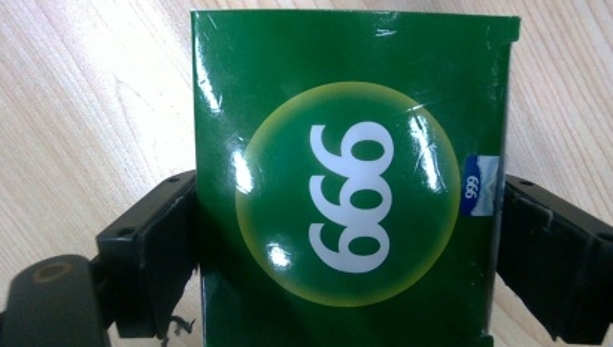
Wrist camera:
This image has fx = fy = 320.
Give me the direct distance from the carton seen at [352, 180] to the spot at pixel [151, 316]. 5.3 cm
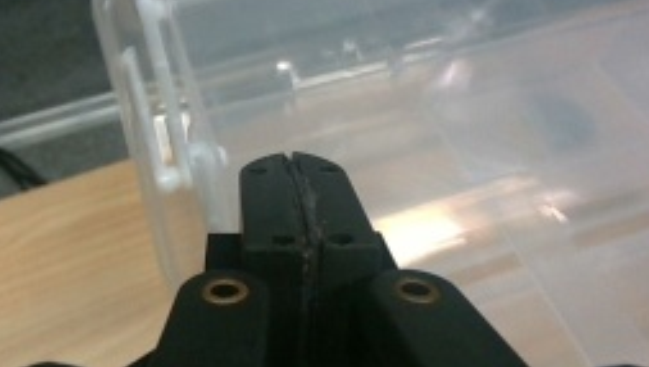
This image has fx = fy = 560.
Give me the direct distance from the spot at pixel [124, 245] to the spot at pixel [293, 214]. 25.4 cm
